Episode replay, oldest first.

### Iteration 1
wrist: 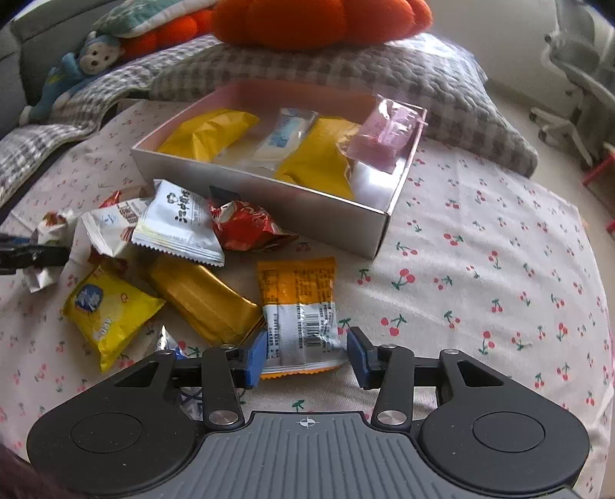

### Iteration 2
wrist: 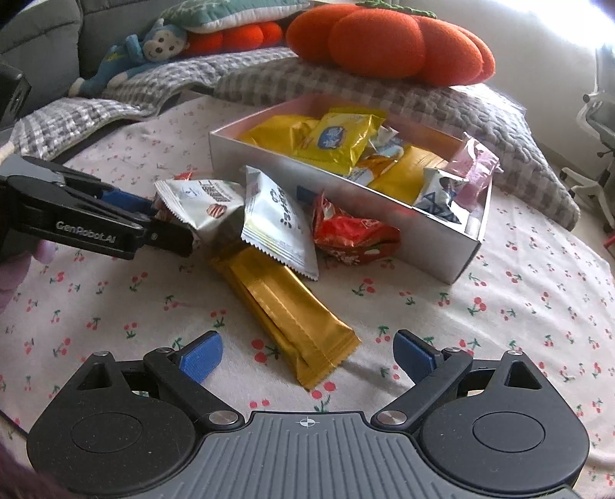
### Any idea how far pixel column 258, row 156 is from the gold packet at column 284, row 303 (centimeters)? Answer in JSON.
{"answer_cm": 13.3}

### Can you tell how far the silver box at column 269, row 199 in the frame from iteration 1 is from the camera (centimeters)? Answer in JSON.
{"answer_cm": 19.9}

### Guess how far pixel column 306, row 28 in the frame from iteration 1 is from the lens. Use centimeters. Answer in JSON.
{"answer_cm": 27.5}

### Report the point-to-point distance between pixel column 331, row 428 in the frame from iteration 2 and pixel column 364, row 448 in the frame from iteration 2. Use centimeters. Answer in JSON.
{"answer_cm": 0.9}

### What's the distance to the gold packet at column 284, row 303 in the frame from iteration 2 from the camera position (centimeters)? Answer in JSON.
{"answer_cm": 15.9}

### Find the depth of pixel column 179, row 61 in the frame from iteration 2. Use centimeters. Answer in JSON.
{"answer_cm": 46.6}

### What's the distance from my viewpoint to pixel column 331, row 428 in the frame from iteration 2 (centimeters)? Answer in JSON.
{"answer_cm": 5.4}

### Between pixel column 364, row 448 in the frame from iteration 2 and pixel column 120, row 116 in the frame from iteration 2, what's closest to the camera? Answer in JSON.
{"answer": "pixel column 364, row 448 in the frame from iteration 2"}

